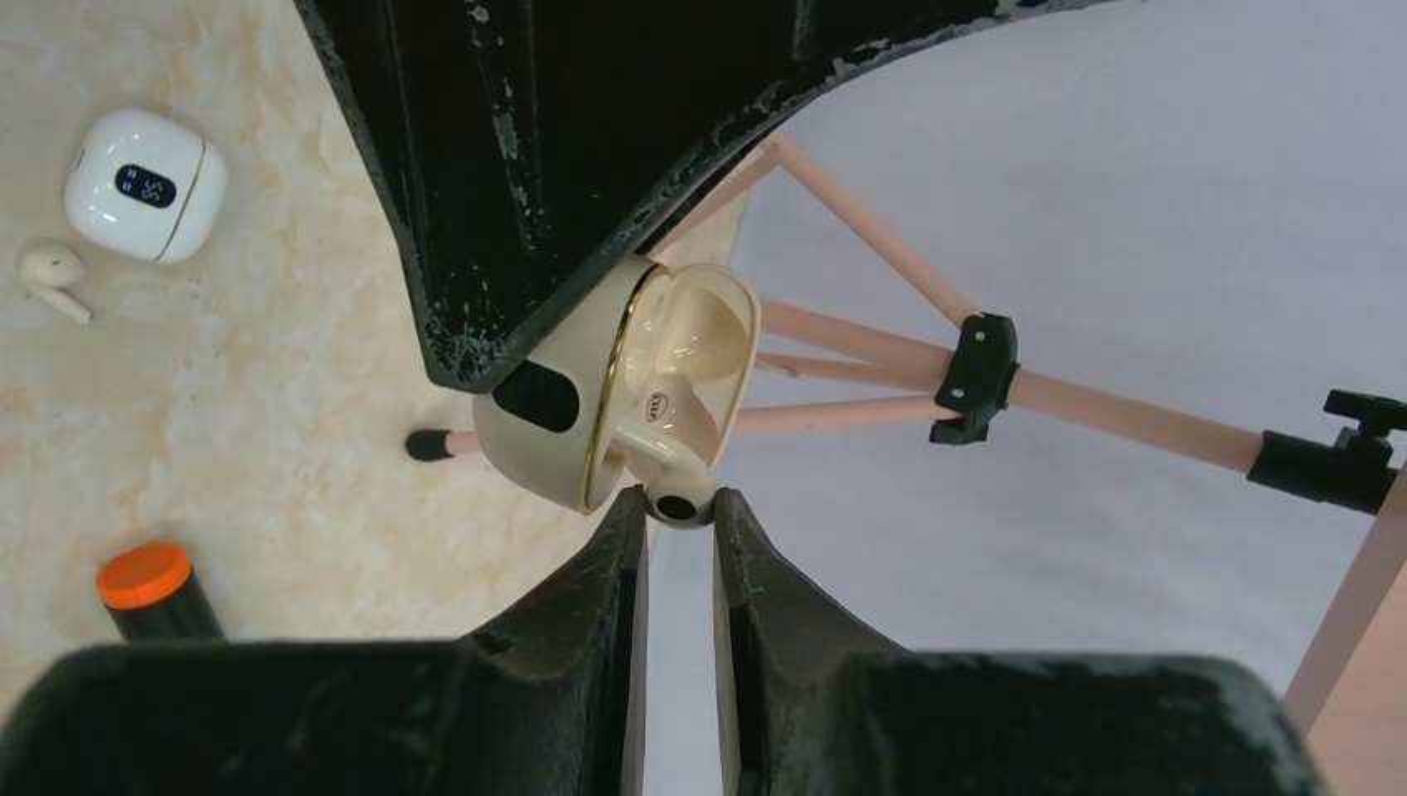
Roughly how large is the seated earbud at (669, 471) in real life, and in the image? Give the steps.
Actual span ≈ 2.3 cm
Endpoints: (642, 421), (698, 525)
Span in pixels = sqrt((698 - 642)^2 + (525 - 421)^2) = 118 px
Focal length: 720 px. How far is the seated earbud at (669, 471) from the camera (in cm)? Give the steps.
Distance = focal length * actual span / span in pixels = 720 * 2.3 / 118 = 14.0 cm
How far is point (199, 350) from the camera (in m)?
0.317
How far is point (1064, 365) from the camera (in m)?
0.577
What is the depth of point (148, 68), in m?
0.271
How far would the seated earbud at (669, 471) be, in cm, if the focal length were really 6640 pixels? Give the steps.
Distance = focal length * actual span / span in pixels = 6640 * 2.3 / 118 = 129.4 cm
